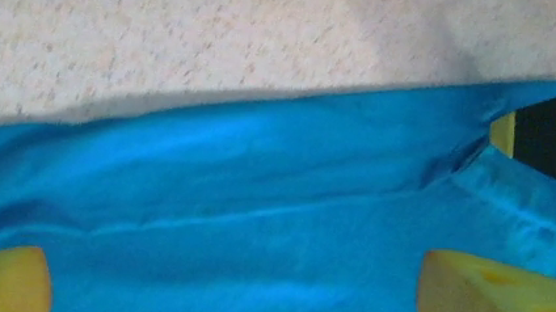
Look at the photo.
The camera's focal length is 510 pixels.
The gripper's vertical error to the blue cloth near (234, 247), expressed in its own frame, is 16.0 cm down.
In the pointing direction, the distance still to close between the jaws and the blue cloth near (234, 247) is 17.3 cm.
